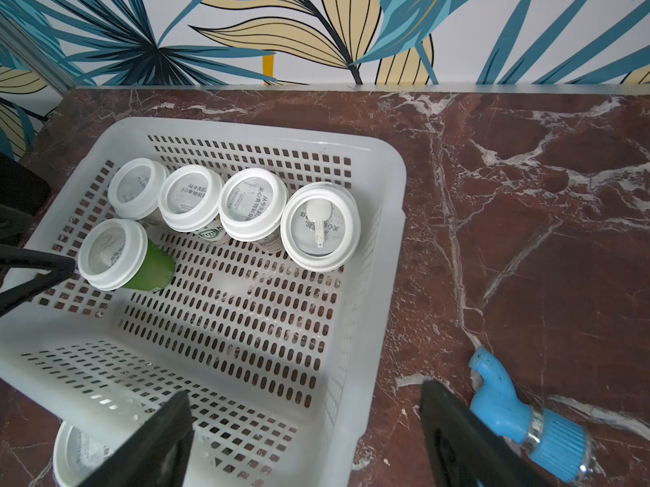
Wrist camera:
1. Which is further off, the surface at (135, 442) or the surface at (380, 454)?
the surface at (380, 454)
2. Not the pixel distance, the real one: how far is the surface at (135, 442) from the surface at (421, 146)? A rough figure will do.
37 centimeters
3. Let me know whether the surface at (421, 146) is farther from the camera than 80 centimeters.
no
4. How far is the surface at (211, 214) from me, looking through this camera? A rough figure will do.
27 centimeters
5. Let me know the depth of the surface at (21, 453). A rough figure will do.
29 centimeters
6. Estimate depth: the surface at (234, 394). A rough figure will do.
27 centimeters
